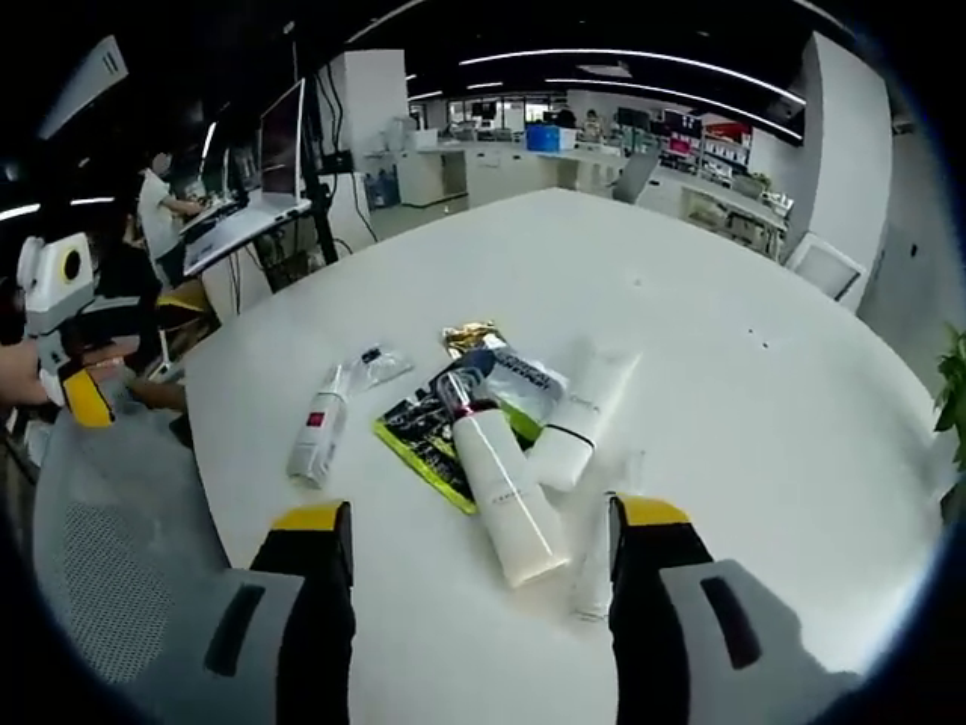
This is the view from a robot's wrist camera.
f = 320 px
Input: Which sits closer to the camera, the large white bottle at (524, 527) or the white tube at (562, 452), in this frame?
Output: The large white bottle.
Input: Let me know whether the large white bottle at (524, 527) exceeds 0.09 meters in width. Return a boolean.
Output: False
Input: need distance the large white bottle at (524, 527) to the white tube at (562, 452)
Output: Approx. 0.065 meters.
